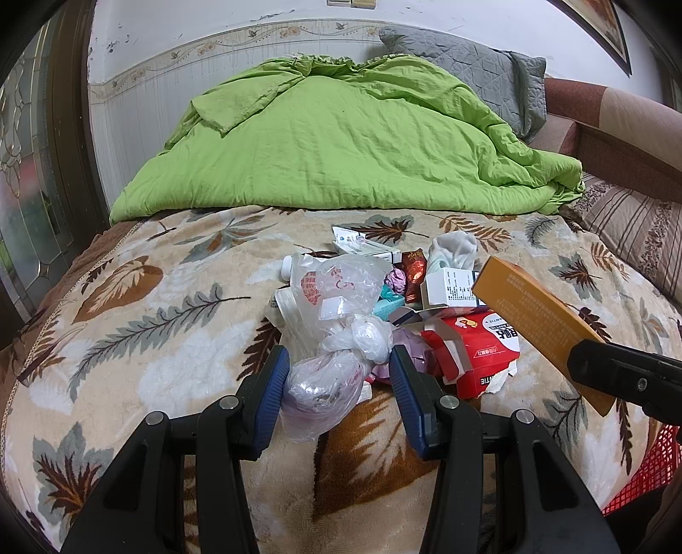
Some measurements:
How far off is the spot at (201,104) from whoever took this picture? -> around 19.6 inches
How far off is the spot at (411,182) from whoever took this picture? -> around 20.2 inches
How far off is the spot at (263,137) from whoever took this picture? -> around 18.9 inches
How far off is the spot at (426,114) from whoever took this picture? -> around 22.7 inches
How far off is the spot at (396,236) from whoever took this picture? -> around 16.0 inches
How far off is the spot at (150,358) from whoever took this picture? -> around 7.7 inches
